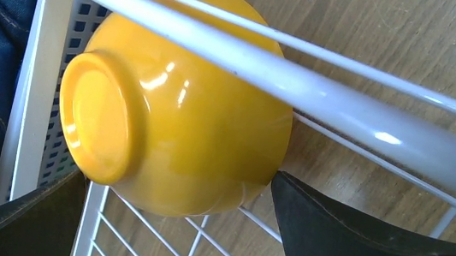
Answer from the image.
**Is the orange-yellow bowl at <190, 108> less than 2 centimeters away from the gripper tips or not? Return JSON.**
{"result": false}

